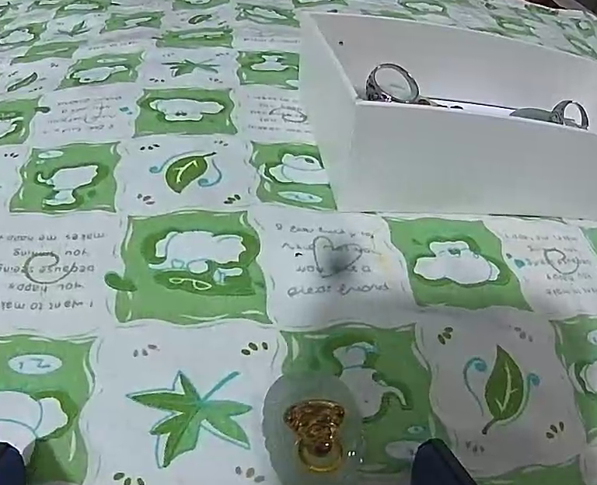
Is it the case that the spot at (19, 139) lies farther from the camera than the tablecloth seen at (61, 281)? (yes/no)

Yes

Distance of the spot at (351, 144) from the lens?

15.6 cm

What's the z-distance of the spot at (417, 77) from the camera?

24.0 cm

